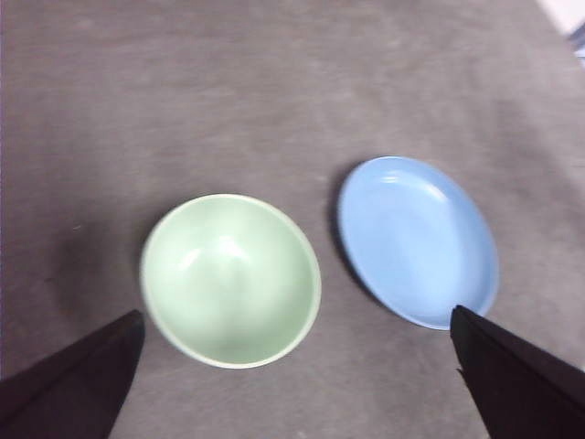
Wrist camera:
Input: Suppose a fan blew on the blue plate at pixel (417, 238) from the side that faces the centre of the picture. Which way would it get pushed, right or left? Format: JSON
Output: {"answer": "right"}
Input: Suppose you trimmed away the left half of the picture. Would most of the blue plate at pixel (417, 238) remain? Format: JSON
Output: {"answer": "yes"}
